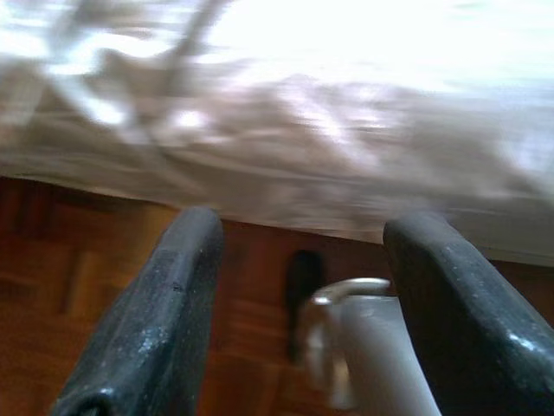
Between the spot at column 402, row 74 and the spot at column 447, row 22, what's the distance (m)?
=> 0.048
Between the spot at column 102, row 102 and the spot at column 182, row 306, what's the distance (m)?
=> 0.215
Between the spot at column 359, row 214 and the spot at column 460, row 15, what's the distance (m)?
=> 0.164
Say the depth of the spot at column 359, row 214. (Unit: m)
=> 0.308
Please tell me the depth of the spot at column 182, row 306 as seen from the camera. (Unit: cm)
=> 6.1
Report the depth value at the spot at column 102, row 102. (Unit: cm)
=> 22.9
